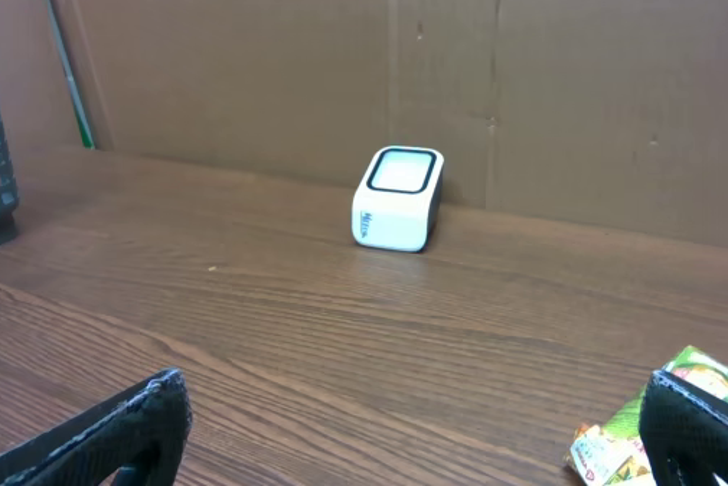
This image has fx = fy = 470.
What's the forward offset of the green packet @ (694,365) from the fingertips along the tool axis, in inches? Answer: 6.7 inches
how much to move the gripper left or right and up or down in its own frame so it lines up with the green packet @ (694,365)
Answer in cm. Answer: Right: 18.5 centimetres, then down: 14.0 centimetres
